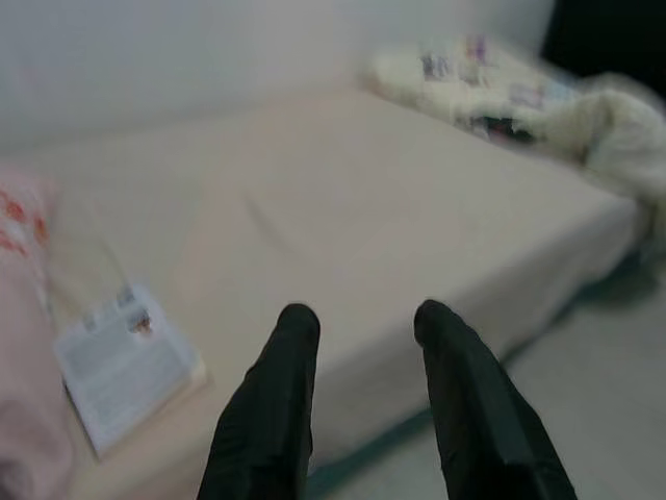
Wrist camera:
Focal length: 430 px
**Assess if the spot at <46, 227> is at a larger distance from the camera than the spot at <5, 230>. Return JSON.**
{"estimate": true}

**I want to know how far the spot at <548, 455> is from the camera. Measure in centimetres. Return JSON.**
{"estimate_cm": 6.3}

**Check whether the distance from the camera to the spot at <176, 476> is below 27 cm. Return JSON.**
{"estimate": false}

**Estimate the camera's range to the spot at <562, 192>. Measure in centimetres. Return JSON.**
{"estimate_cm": 89.4}

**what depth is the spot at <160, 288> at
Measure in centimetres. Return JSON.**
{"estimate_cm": 66.9}

